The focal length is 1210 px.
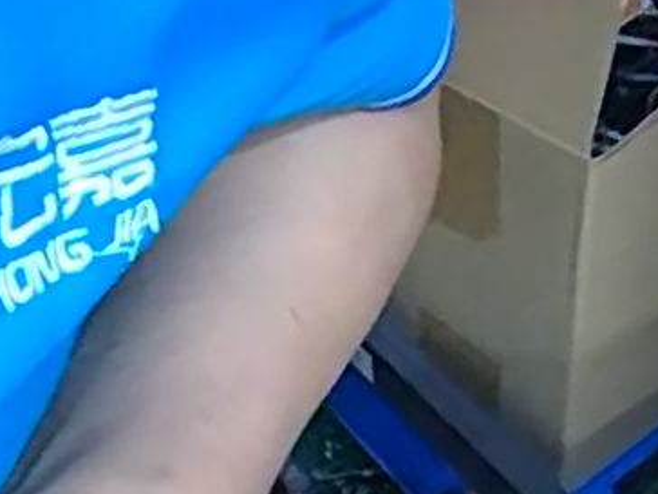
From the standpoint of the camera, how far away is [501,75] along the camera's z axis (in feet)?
1.35

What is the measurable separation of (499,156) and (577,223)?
1.60 inches

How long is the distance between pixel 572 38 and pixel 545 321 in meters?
0.12

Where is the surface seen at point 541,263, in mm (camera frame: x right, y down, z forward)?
(78, 6, 445)

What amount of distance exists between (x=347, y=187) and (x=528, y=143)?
0.507 ft

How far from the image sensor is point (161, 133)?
0.489 feet

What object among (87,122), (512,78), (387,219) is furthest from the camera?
(512,78)

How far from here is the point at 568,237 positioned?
0.42 m

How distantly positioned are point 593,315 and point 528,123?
0.08 meters

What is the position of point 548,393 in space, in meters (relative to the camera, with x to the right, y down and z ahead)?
(0.086, 0.058, 0.473)

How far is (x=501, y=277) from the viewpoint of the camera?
47.0 centimetres

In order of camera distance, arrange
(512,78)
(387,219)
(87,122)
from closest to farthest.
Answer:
1. (87,122)
2. (387,219)
3. (512,78)

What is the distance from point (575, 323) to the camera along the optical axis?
17.47 inches

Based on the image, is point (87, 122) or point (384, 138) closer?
point (87, 122)

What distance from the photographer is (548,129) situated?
40.6 cm

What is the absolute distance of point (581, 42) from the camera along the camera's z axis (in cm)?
38.5

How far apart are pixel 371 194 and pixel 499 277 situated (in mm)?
193

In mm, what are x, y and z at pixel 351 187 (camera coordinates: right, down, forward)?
(5, -14, 282)

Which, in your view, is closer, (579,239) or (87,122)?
(87,122)

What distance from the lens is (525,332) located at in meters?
0.47

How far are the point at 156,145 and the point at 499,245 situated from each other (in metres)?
0.33

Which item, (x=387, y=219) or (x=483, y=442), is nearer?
(x=387, y=219)

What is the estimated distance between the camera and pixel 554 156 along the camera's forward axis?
1.345 ft
